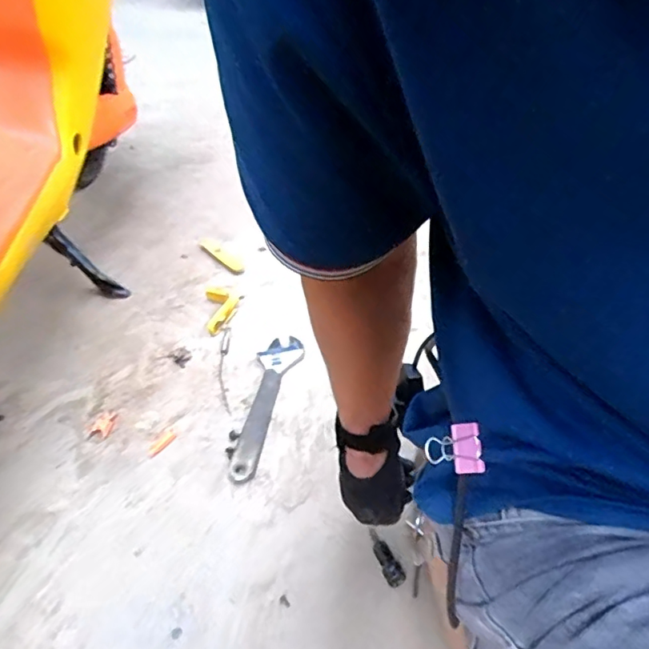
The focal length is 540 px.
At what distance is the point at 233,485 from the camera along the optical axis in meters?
0.713

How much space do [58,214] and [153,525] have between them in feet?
1.928

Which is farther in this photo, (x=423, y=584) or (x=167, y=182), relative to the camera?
(x=167, y=182)

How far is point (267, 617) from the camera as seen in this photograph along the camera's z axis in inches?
22.83

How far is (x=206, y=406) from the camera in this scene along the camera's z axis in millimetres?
831

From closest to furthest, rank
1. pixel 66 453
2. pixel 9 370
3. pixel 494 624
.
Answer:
1. pixel 494 624
2. pixel 66 453
3. pixel 9 370

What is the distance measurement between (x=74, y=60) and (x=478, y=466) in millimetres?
1018

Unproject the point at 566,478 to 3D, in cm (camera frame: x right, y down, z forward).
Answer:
(11.6, 7.4, 25.2)

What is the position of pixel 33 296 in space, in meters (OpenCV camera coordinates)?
(-0.550, -0.051, 1.052)

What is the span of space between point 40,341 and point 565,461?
3.150ft

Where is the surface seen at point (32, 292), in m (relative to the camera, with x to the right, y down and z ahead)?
(-0.553, -0.059, 1.056)

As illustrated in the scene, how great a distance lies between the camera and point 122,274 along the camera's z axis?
1125mm

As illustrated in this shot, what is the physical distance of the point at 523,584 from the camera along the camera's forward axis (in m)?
0.245

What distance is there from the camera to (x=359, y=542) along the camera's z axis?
64.5cm

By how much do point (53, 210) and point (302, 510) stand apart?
2.165 feet

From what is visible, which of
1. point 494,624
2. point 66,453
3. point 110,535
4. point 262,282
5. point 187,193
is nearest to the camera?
point 494,624

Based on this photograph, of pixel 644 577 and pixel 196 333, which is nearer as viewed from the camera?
pixel 644 577

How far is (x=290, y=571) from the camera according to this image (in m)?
0.619

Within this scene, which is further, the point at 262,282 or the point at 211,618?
the point at 262,282

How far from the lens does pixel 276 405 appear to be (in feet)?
2.726

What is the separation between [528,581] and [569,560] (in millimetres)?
22

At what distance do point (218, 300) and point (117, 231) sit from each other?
39.5cm

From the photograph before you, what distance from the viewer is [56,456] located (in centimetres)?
76.0
